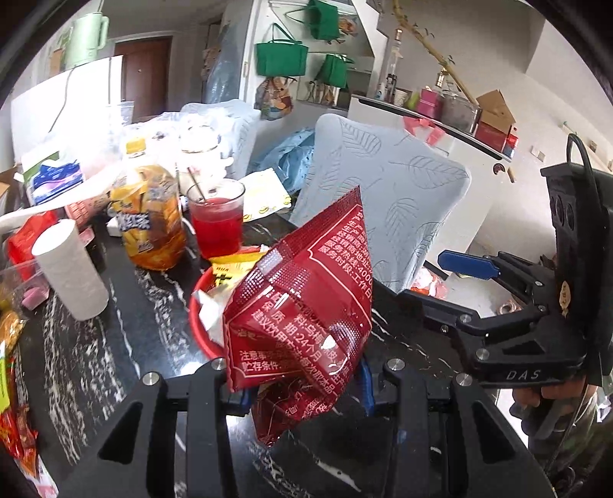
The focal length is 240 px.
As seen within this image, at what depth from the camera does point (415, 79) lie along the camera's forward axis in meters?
1.294

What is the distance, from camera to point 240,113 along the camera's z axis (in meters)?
0.558

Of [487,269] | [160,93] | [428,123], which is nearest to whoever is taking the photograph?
[487,269]

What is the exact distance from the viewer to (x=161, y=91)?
7.699 feet

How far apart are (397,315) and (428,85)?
188.2 cm

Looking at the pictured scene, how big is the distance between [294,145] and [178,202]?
1467mm

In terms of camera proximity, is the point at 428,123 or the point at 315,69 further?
the point at 315,69

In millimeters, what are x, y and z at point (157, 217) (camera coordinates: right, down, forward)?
(-191, -55, 257)

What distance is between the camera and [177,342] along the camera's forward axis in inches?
9.49

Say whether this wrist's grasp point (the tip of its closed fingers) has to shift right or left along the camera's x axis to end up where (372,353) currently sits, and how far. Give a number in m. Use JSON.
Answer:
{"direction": "right", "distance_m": 0.027}

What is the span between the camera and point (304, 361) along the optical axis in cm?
6.7

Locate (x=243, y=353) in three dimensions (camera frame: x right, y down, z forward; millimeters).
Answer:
(-19, 29, 68)

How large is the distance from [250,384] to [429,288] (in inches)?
62.00

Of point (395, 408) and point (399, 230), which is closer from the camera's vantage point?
point (395, 408)

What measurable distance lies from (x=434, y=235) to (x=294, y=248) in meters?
0.535

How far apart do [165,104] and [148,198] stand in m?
3.801

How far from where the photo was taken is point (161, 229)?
27.1 cm

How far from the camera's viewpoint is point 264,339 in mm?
67

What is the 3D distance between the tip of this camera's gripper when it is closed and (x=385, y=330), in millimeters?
213

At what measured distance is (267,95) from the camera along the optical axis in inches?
62.03

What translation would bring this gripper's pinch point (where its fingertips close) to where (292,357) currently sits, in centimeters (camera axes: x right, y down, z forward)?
(-0.4, -0.4, -6.1)

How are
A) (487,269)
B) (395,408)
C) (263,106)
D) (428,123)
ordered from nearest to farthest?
(395,408) < (487,269) < (428,123) < (263,106)

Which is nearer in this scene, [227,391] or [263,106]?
[227,391]

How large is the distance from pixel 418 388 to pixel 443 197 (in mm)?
532

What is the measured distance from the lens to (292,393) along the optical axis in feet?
0.263

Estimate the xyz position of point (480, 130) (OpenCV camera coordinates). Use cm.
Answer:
(100.3, -74.0, 91.5)

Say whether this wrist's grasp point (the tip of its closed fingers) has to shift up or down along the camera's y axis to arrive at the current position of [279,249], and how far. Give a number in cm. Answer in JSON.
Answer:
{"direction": "up", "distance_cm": 3.8}
